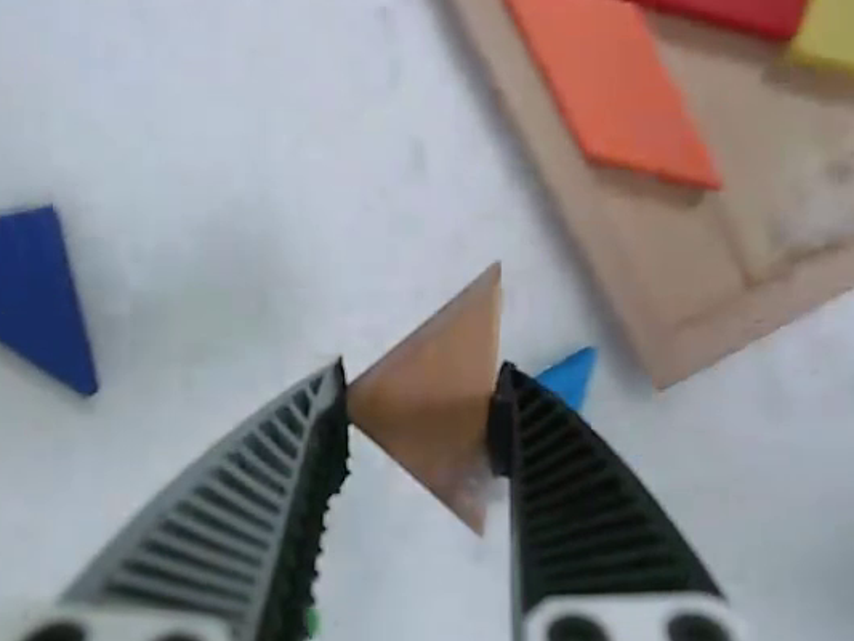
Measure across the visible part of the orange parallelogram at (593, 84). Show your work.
Actual span: about 2.5 cm
Edge pixels: (556, 103), (658, 53)
Apparent span = sqrt((658 - 556)^2 + (103 - 53)^2) = 114 px
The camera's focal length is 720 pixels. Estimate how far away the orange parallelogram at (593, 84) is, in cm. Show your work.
Depth = focal length * actual span / apparent span = 720 * 2.5 / 114 = 15.8 cm
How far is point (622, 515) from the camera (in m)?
0.091
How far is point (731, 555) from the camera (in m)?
0.186
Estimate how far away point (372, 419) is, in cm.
11.7
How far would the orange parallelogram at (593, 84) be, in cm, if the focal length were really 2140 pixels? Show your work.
Depth = focal length * actual span / apparent span = 2140 * 2.5 / 114 = 46.9 cm
